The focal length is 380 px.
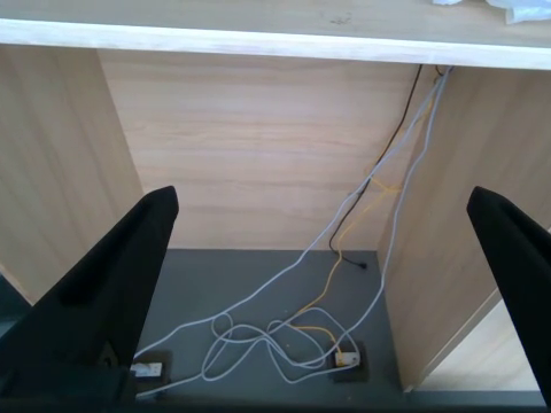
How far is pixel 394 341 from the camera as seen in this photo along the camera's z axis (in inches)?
44.85

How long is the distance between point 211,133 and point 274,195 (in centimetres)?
27.2

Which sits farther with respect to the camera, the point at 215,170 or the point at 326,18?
the point at 215,170

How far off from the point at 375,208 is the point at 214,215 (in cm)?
50.2

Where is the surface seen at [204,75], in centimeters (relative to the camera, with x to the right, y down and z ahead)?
(-15.2, -29.0, 87.3)

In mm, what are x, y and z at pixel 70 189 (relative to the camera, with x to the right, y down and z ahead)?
(-351, -28, 693)

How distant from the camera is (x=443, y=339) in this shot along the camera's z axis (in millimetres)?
830

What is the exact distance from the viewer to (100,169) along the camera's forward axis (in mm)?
840

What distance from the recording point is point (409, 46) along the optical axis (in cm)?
25.6

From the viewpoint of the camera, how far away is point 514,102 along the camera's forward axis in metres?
0.606

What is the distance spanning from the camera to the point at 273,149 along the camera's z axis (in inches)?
40.20

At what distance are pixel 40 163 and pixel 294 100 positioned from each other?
0.539 meters

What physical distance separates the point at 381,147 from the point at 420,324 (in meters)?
0.465

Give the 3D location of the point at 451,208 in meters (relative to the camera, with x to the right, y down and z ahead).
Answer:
(0.380, 0.005, 0.803)

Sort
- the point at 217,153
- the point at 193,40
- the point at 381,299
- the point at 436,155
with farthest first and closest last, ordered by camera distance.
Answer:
the point at 381,299, the point at 217,153, the point at 436,155, the point at 193,40

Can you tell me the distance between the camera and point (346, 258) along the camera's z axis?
131.2 cm

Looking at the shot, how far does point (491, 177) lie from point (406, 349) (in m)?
0.583

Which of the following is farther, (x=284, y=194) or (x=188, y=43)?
(x=284, y=194)

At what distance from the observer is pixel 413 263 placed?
0.996m

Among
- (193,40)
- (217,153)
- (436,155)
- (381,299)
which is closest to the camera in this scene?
(193,40)

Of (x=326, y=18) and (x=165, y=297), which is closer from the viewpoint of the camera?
(x=326, y=18)

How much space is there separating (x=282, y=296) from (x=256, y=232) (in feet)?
0.737

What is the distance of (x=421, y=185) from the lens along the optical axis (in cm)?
95.1
